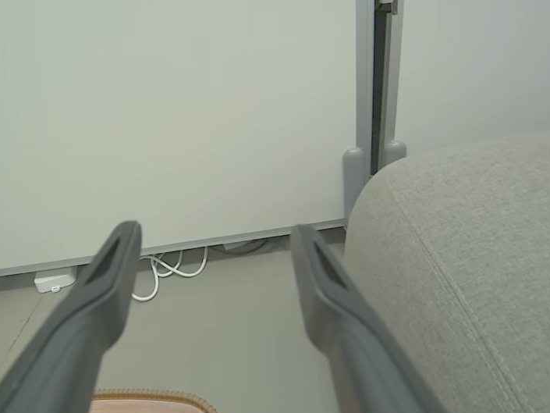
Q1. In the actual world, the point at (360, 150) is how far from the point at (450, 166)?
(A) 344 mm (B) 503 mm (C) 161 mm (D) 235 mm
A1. A

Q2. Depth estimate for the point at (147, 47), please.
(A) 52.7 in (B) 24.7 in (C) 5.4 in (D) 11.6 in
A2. B

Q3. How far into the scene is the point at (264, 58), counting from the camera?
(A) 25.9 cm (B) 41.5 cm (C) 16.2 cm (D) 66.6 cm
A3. D

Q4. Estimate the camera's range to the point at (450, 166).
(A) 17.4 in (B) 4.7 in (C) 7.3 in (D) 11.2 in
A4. A

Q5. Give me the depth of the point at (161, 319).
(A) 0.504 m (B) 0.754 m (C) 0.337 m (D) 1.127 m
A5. B

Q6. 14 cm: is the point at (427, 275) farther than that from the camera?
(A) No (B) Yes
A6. B

